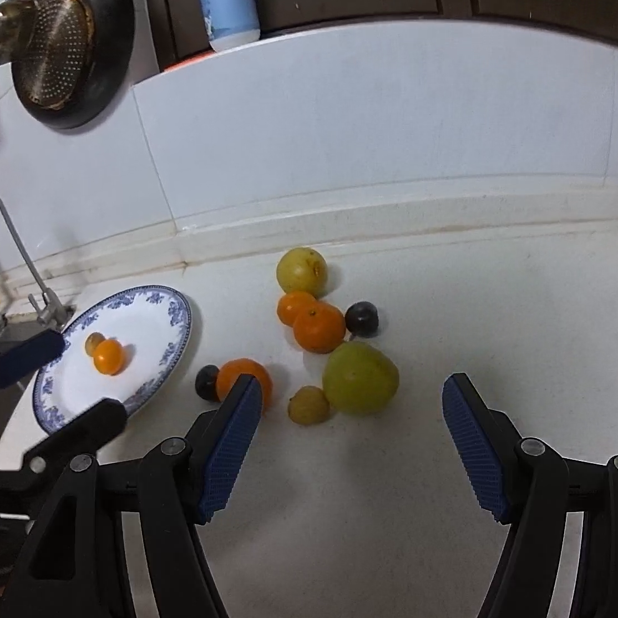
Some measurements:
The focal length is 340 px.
To make 'the green fruit @ (361, 379) is ___ the camera than the yellow-green fruit @ (302, 268)' true, which would you put in the blank, farther from or closer to?
[A] farther from
[B] closer to
-> B
A robot reported the green fruit @ (361, 379) as the more distant object compared with the yellow-green fruit @ (302, 268). Was that report accurate?
[A] no
[B] yes
-> A
